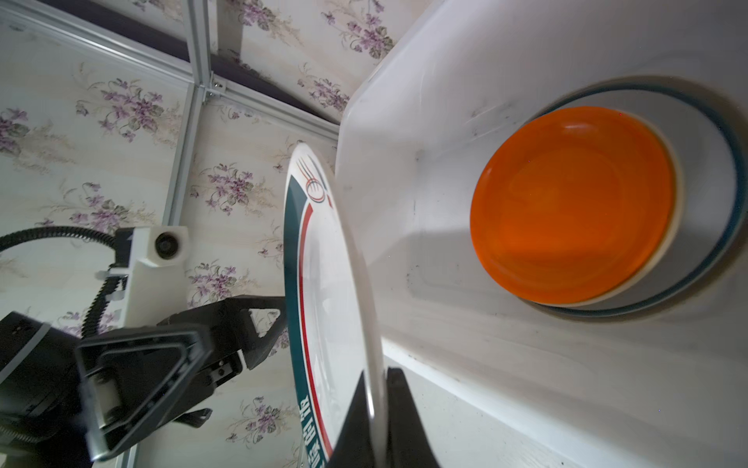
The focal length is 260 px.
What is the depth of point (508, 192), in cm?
26.1
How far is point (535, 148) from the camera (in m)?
0.240
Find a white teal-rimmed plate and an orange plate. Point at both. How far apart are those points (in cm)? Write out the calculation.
White teal-rimmed plate: pixel (313, 234), depth ≈ 15.7 cm
Orange plate: pixel (575, 195), depth ≈ 21.0 cm
Offset across the image ≈ 19.9 cm
Depth offset = 21.0 − 15.7 = 5.3 cm
Total distance = √(offset across the image² + depth offset²) = √(19.9² + 5.3²) = 20.6 cm
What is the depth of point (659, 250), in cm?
16.1
